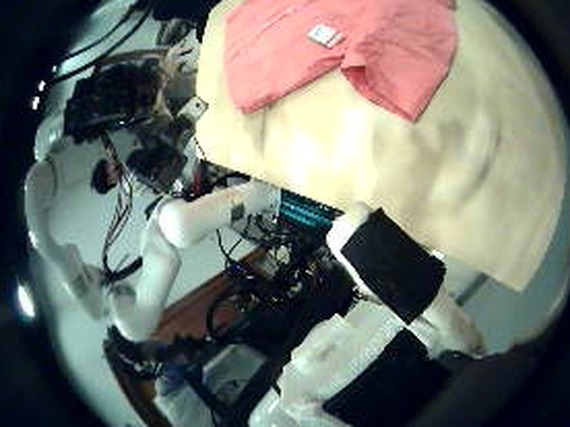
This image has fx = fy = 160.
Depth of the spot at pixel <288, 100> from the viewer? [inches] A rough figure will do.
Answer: 12
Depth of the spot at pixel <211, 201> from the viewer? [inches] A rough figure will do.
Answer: 14
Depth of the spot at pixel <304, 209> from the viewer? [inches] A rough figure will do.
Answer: 18
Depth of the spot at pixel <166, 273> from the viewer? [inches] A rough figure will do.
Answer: 11
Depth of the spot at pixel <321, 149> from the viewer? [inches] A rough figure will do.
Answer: 12
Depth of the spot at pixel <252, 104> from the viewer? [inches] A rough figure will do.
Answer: 13
